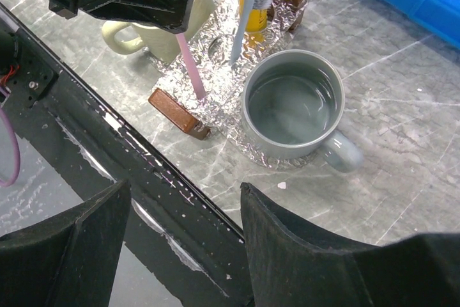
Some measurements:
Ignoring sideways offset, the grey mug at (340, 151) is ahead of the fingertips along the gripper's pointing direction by 8 cm.
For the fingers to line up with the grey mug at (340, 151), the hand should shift 14 cm right.
